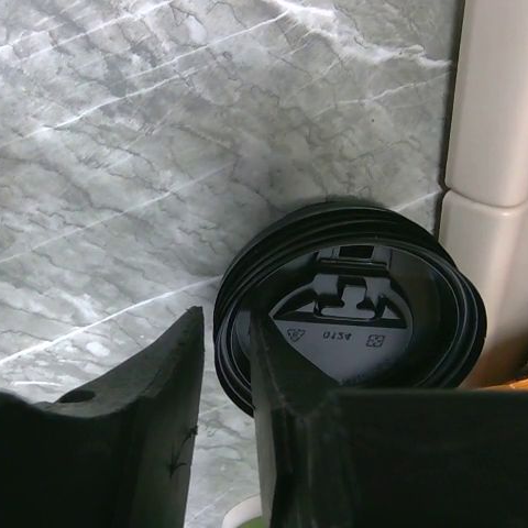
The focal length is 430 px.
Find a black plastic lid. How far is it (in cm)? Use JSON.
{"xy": [356, 285], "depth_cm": 14.8}
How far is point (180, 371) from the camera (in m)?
0.10
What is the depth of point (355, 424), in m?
0.03
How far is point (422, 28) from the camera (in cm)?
13.5
